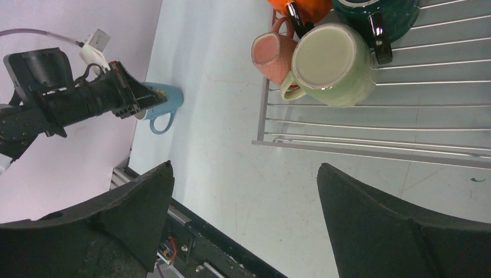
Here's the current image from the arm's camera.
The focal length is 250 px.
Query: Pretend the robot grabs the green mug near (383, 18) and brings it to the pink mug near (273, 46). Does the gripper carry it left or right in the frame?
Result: left
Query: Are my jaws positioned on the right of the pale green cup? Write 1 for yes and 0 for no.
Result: 0
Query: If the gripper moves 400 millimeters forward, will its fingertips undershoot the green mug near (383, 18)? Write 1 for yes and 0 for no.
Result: 0
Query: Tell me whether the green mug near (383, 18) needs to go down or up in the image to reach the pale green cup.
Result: down
